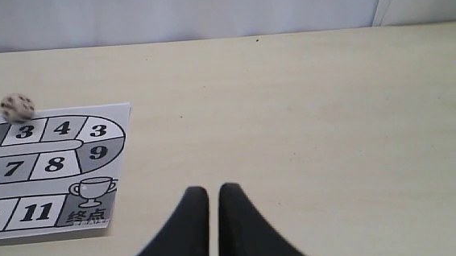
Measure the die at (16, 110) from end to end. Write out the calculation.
Real size ≈ 3.9 cm
Opposite edges: (16, 93), (16, 123)
Apparent size = 123 − 93 = 30 px
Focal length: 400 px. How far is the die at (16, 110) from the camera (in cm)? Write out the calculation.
Depth = focal length × real size / apparent size = 400 × 3.9 / 30 = 52.0 cm
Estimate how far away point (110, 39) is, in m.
0.69
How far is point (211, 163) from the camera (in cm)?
41.7
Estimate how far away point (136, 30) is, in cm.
67.6
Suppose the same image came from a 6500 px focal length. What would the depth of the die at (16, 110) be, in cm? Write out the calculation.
Depth = focal length × real size / apparent size = 6500 × 3.9 / 30 = 845.0 cm
